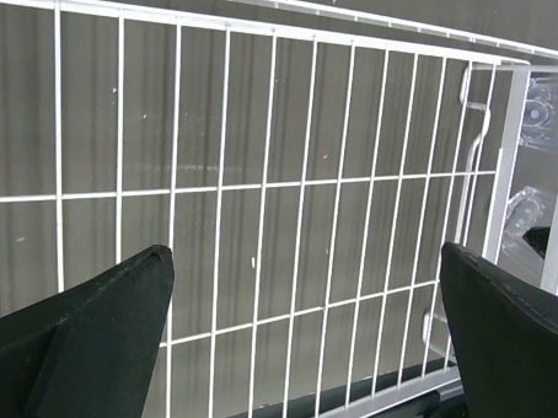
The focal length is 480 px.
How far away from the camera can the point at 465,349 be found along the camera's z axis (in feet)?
0.40

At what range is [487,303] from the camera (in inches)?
4.22

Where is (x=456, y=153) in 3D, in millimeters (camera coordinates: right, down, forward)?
(154, -49, 409)

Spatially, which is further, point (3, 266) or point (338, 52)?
point (338, 52)

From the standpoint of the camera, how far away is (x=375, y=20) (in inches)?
12.22

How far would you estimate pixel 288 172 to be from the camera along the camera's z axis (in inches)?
12.95

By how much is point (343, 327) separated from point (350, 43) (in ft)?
0.72

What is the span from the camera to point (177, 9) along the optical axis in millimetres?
266

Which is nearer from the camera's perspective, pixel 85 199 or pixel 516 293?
pixel 516 293

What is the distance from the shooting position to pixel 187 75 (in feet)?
0.91

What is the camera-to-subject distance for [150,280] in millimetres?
132

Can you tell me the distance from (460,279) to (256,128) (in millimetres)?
205

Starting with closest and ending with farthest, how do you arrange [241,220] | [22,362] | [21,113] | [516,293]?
[22,362] → [516,293] → [21,113] → [241,220]

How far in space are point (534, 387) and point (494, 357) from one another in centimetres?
1.8

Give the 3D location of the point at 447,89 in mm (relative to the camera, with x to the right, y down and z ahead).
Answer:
(139, -99, 386)

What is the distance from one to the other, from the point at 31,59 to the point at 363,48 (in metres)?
0.21

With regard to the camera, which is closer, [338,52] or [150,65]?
[150,65]

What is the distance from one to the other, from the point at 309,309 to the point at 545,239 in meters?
0.20

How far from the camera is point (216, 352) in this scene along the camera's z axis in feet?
1.10

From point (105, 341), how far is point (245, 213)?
0.22m

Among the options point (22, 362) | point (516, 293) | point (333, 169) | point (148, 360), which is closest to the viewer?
point (22, 362)

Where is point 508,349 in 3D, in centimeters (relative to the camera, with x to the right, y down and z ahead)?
(4.7, 2.9, 9.6)

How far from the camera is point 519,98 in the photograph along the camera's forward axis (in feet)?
1.19
